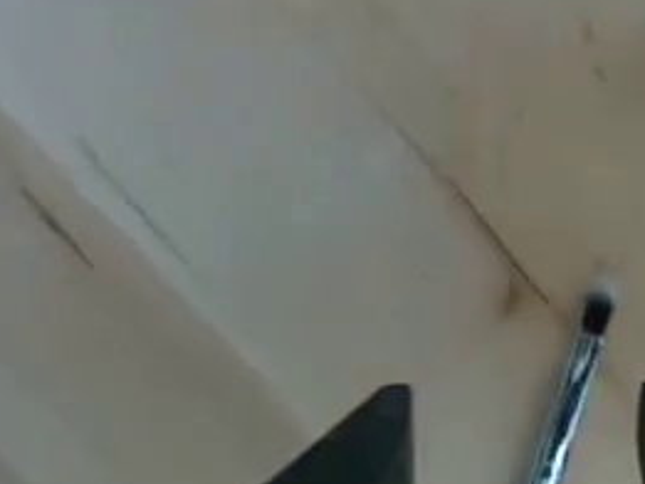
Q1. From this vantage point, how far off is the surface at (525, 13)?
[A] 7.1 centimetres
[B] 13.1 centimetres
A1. B

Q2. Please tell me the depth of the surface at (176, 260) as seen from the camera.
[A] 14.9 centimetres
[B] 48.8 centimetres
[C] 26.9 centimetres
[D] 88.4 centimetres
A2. A

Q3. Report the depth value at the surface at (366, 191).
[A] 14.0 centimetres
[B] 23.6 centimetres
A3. A

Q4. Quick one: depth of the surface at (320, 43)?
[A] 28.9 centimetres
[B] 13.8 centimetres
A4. B

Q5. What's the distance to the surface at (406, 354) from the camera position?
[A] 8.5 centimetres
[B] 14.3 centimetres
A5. B

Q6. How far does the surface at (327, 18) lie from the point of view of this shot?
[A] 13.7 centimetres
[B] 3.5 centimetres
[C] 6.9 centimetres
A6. A

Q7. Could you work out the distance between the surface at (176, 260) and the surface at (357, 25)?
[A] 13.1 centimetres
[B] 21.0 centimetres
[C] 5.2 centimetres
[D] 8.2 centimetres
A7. C

